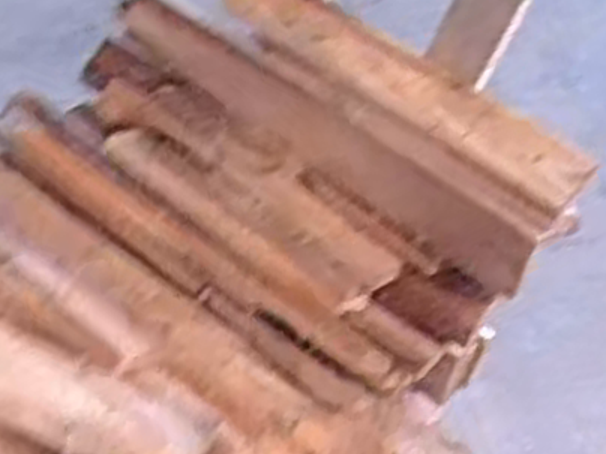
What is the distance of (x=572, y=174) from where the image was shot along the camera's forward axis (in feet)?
3.216

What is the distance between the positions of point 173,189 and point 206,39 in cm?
15.9

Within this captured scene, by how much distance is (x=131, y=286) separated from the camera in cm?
101.7

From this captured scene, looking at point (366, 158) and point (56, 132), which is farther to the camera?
point (56, 132)

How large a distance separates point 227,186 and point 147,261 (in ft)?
0.350

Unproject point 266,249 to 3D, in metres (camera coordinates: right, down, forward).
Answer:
(-0.034, 0.021, 1.061)

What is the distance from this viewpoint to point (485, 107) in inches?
40.21

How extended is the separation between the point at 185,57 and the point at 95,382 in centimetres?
40.3

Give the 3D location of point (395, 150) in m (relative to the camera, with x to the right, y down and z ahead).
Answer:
(0.086, -0.072, 1.053)

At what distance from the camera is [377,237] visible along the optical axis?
1.040 metres

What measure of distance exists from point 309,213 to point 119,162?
0.697 ft

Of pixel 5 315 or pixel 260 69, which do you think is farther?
pixel 260 69

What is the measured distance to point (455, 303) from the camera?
1.025m

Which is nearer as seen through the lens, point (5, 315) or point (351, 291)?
point (5, 315)

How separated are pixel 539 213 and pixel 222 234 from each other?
0.977 ft

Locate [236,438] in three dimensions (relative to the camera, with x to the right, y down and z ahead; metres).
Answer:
(-0.051, 0.162, 0.875)

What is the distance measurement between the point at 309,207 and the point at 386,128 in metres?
0.104

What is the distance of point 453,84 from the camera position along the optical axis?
1.038m

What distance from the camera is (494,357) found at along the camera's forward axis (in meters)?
2.393

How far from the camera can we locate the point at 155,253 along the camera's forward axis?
1059 mm

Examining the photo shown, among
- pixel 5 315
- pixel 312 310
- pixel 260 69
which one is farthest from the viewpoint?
pixel 260 69

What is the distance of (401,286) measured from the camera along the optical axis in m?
1.052

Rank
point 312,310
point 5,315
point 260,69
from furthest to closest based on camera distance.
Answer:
point 260,69 → point 312,310 → point 5,315
